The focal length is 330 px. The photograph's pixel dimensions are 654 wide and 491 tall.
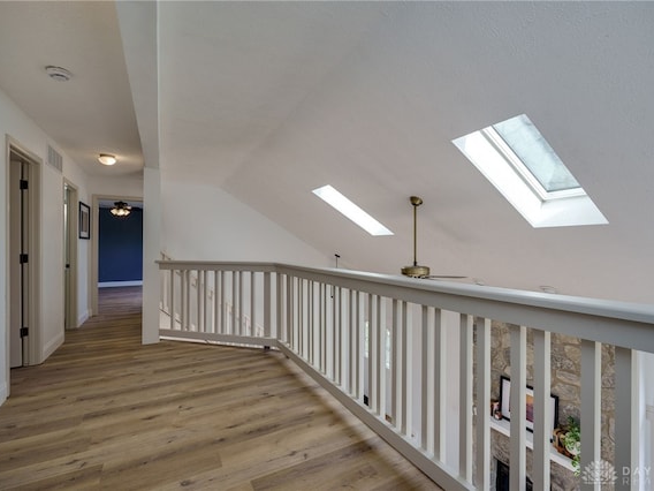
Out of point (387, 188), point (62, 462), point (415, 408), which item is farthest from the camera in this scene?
point (415, 408)

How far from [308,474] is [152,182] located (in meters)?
3.45

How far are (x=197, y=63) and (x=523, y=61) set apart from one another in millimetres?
1859

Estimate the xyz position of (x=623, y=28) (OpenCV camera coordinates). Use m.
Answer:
(1.23, -0.90, 1.32)

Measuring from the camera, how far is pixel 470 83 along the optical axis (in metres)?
1.88

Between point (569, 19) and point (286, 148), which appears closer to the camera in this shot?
point (569, 19)

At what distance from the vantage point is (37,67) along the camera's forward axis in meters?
2.23

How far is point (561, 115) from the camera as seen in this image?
70.1 inches

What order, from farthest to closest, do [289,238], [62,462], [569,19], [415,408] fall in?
[289,238]
[415,408]
[62,462]
[569,19]

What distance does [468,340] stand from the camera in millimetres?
1270

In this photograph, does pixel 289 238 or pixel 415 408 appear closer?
pixel 415 408

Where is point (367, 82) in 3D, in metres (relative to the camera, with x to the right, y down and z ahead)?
(0.28, -1.09, 2.21)

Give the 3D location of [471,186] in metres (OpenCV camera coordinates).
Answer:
(1.19, -0.49, 2.67)

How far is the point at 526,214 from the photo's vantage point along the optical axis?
2.72m

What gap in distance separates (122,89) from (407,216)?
2764mm

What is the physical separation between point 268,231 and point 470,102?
464 cm

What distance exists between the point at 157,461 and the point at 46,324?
8.50ft

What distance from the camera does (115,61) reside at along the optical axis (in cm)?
215

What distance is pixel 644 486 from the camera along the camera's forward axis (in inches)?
108

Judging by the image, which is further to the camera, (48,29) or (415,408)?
(415,408)

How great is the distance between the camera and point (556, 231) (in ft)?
8.64

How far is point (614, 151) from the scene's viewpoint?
1781 mm

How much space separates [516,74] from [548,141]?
1.70ft
